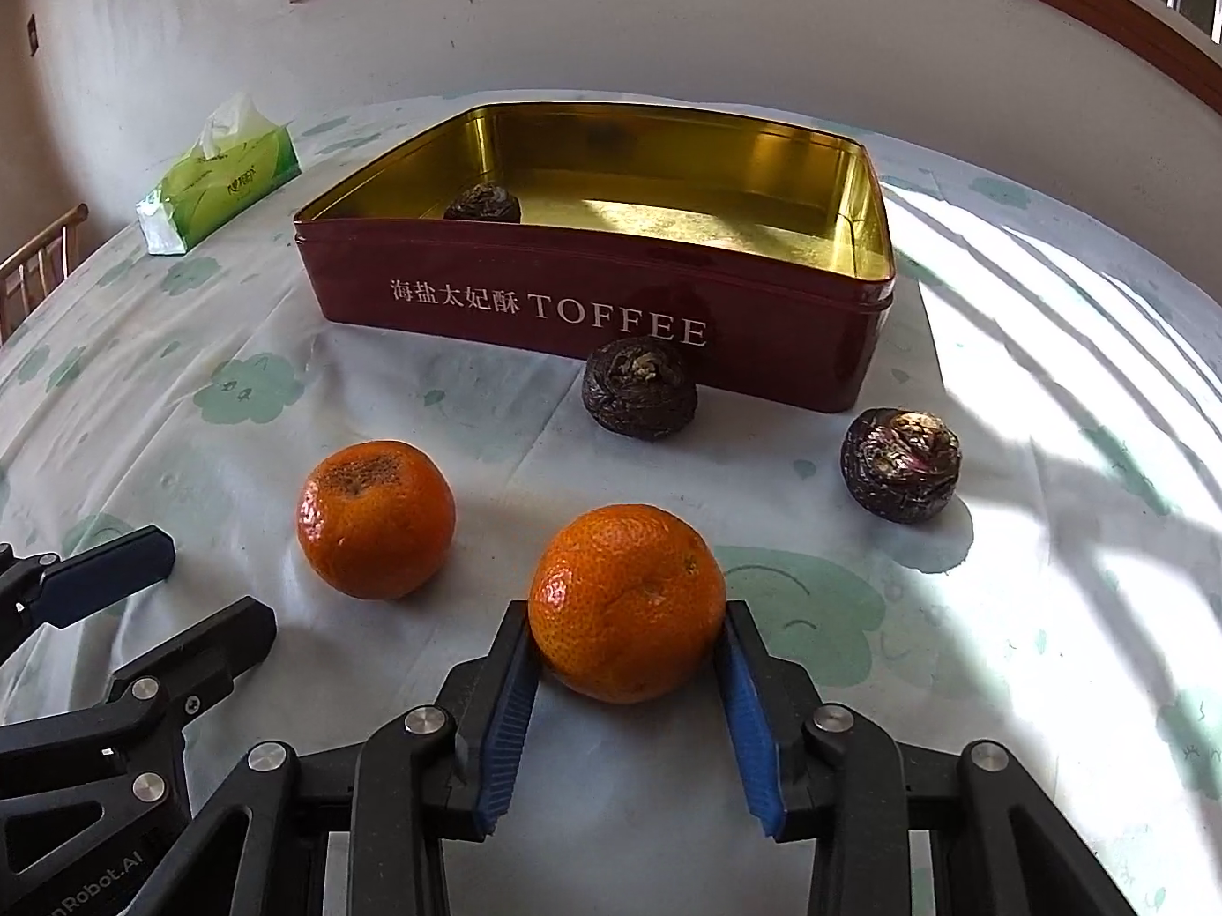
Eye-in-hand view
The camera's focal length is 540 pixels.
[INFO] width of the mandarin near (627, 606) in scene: 0.038 meters
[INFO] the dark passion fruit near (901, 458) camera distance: 0.135 meters
